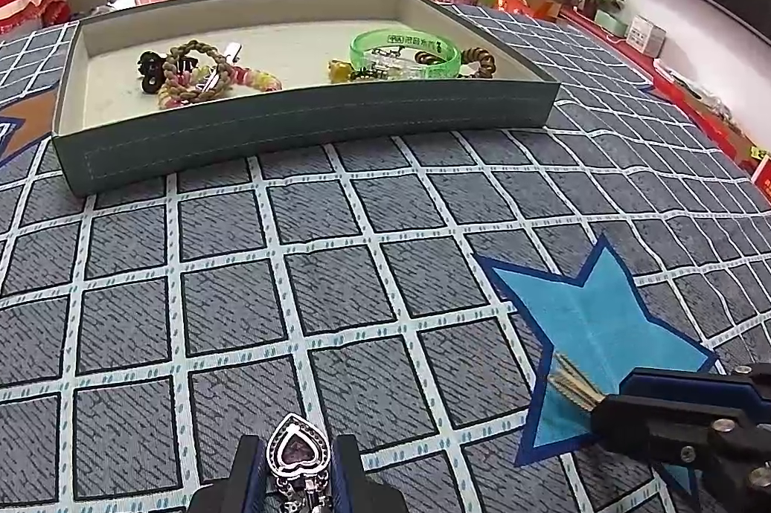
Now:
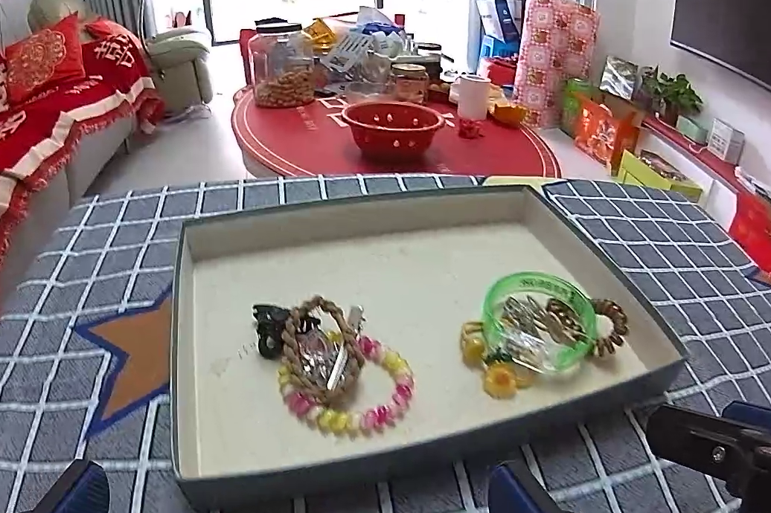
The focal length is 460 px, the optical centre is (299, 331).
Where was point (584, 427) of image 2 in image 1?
[458, 132]
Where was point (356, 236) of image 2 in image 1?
[239, 25]
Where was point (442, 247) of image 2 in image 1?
[319, 29]
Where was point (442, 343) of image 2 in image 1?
[312, 76]
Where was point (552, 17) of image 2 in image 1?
out of view
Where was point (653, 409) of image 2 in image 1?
[531, 133]
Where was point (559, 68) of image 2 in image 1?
out of view
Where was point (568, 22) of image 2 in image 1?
out of view
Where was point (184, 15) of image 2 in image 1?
out of view
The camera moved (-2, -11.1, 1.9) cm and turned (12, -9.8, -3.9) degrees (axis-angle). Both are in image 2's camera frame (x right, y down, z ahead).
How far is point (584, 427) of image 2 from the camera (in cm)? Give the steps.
In image 1: (458, 132)
Lens distortion: too large to triangulate
Estimated depth ≈ 21.5 cm
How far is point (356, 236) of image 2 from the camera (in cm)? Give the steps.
In image 1: (239, 25)
Lens distortion: too large to triangulate
Estimated depth ≈ 35.1 cm
